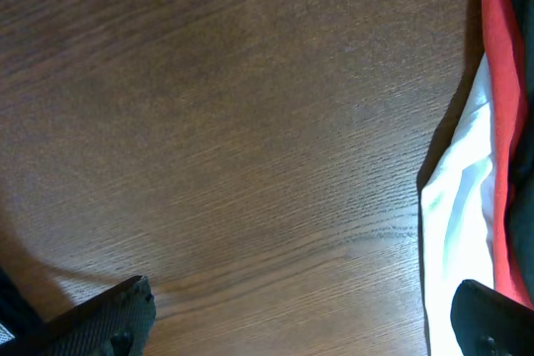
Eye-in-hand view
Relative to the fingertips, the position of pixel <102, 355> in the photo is lower.
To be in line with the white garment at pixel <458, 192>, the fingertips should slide 0.102m to the right.
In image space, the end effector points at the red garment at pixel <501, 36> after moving up.
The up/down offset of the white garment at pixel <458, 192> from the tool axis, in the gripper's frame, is 0.026m down.
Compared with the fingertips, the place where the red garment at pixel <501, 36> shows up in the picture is higher.
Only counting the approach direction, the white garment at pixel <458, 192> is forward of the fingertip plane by 0.118m.
